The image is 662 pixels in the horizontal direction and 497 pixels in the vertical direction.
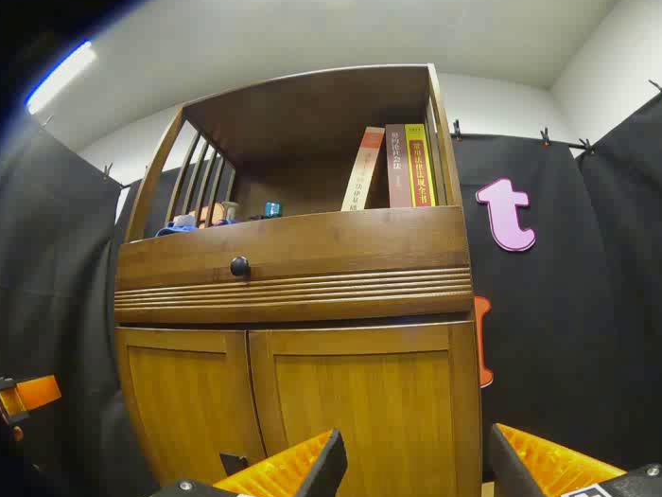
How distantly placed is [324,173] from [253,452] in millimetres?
859

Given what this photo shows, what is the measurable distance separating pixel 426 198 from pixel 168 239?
47.0 centimetres

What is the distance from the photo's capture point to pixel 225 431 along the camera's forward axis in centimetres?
33.9

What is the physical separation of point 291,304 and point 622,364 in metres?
1.09

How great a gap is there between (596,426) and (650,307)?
51.0 centimetres

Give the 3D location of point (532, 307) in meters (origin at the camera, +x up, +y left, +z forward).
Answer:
(-0.200, -0.636, 0.792)

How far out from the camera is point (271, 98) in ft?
2.28

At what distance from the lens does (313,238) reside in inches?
15.89

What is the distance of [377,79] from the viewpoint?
0.62 m

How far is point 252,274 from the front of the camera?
401 mm

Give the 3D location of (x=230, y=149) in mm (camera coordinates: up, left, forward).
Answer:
(363, 337, 898)

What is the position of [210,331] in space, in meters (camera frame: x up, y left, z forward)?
(-0.120, 0.172, 0.384)

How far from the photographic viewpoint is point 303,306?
1.211 ft

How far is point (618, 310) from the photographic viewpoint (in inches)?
26.90

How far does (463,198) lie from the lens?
98.6 centimetres

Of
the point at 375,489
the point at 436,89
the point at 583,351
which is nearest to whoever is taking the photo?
the point at 375,489

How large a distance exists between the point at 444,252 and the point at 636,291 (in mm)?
882

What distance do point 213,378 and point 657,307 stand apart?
1.15 metres

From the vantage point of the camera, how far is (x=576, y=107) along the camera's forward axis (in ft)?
4.82

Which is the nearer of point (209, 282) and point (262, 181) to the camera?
point (209, 282)

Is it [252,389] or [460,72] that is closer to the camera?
[252,389]

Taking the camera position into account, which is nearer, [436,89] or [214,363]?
[214,363]

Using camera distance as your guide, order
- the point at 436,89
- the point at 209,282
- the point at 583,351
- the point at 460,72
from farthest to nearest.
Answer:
the point at 460,72 > the point at 583,351 > the point at 436,89 > the point at 209,282
